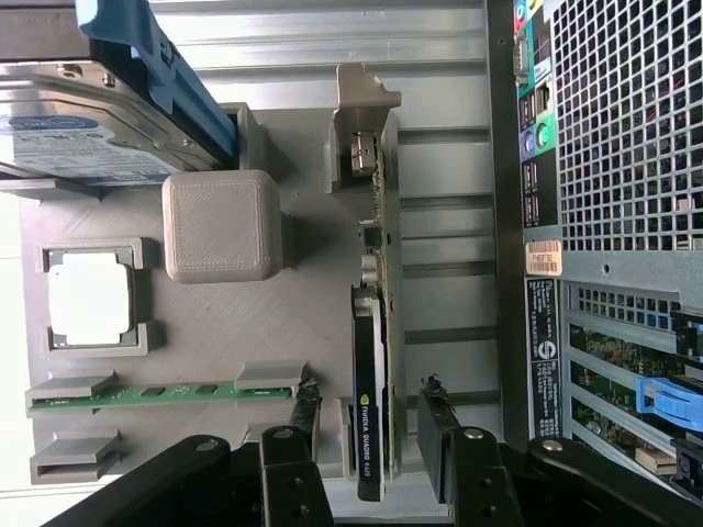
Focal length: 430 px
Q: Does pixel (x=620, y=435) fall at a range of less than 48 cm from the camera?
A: yep
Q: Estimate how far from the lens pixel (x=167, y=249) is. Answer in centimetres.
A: I'd say 11 cm.
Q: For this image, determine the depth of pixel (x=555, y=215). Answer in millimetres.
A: The depth is 207 mm.
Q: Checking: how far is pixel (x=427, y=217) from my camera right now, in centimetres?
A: Roughly 26 cm.
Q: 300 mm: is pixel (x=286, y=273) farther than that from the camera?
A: nope
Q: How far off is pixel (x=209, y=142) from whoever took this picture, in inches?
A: Pixel (x=209, y=142) sits about 7 in away.
